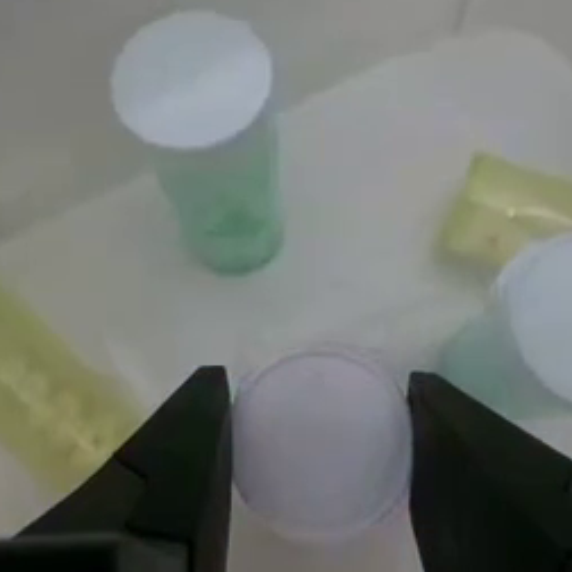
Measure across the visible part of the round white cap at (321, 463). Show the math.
Actual size ≈ 2.6 cm
Edges: (321, 346), (321, 541)
Apparent size = 541 − 346 = 195 px
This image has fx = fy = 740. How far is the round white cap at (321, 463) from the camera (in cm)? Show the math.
Depth = focal length × actual size ÷ apparent size = 740 × 2.6 ÷ 195 = 9.9 cm
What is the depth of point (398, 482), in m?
0.099
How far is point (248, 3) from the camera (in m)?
0.146
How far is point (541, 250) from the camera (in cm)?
10.8
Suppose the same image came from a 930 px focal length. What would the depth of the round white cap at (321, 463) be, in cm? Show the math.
Depth = focal length × actual size ÷ apparent size = 930 × 2.6 ÷ 195 = 12.4 cm
